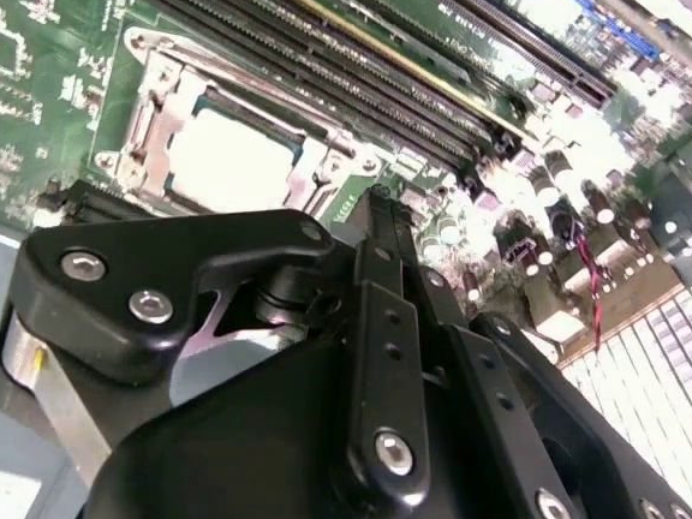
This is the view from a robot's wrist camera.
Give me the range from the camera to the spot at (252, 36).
Around 6.3 inches
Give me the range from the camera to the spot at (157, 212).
Around 8.3 inches
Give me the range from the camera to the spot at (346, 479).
Around 2.4 inches
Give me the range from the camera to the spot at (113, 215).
Around 8.3 inches
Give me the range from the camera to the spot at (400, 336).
Around 3.4 inches
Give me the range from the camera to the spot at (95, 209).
Around 8.2 inches
